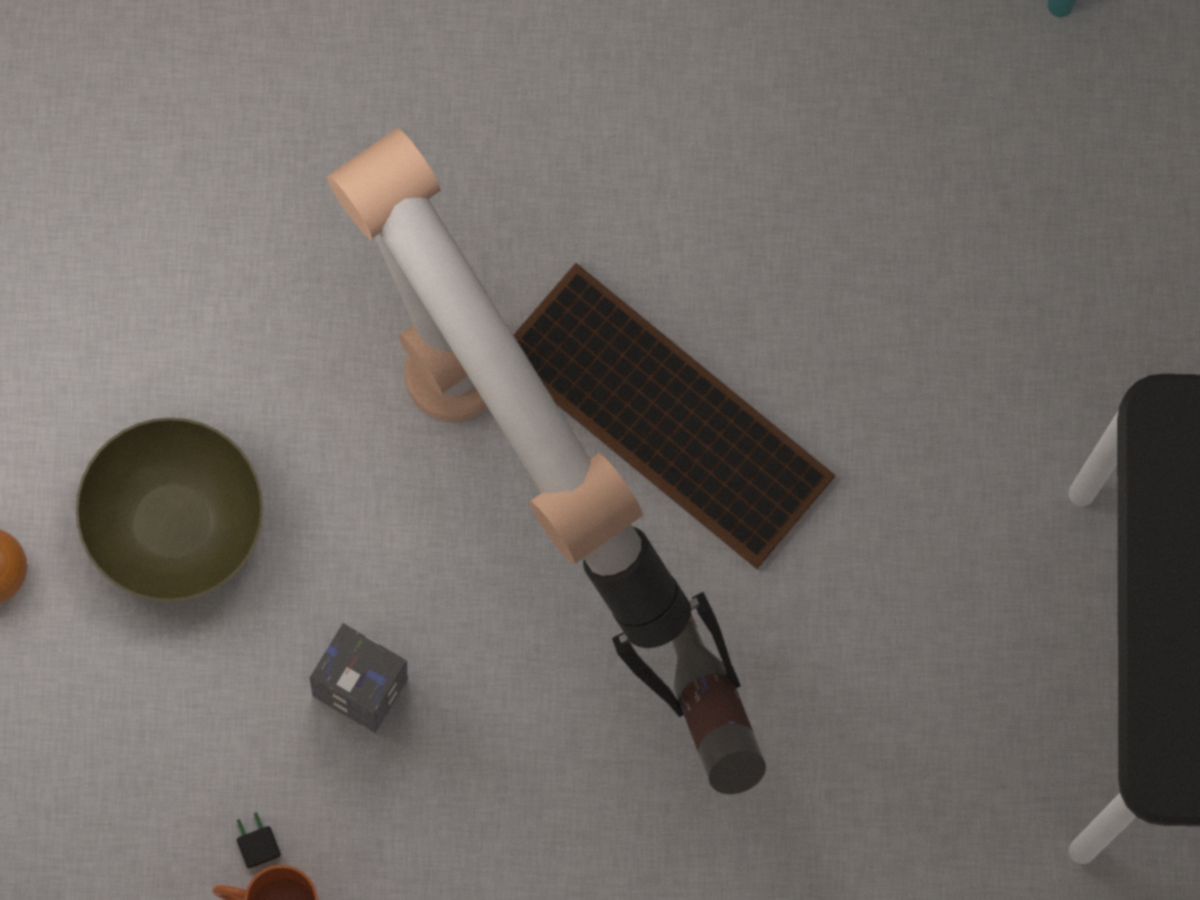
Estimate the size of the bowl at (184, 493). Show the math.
Actual size ≈ 19.1 cm
Edge pixels: (104, 574), (234, 444)
Size in the image = √((234 − 104)² + (574 − 444)²) = 184 px
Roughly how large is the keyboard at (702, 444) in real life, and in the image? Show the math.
Actual size ≈ 35.7 cm
Edge pixels: (536, 308), (796, 522)
Size in the image = √((796 − 536)² + (522 − 308)²) = 337 px
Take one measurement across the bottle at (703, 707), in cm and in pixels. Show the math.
Actual size ≈ 5.9 cm
Edge pixels: (684, 715), (738, 694)
Size in the image = √((738 − 684)² + (715 − 694)²) = 58 px
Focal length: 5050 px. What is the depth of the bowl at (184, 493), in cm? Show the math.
Distance from the camera = focal length × actual size / size in the image = 5050 × 19.1 / 184 = 524.2 cm
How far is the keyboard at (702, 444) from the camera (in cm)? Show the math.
Distance from the camera = focal length × actual size / size in the image = 5050 × 35.7 / 337 = 535.0 cm
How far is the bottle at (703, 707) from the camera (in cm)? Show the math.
Distance from the camera = focal length × actual size / size in the image = 5050 × 5.9 / 58 = 513.7 cm
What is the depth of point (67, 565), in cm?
530.1
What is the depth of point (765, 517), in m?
5.321
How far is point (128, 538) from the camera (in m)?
5.302
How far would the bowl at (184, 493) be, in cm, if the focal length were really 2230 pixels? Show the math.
Distance from the camera = focal length × actual size / size in the image = 2230 × 19.1 / 184 = 231.5 cm
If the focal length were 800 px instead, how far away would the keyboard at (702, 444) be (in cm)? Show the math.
Distance from the camera = focal length × actual size / size in the image = 800 × 35.7 / 337 = 84.7 cm
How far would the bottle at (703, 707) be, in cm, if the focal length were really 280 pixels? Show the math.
Distance from the camera = focal length × actual size / size in the image = 280 × 5.9 / 58 = 28.5 cm
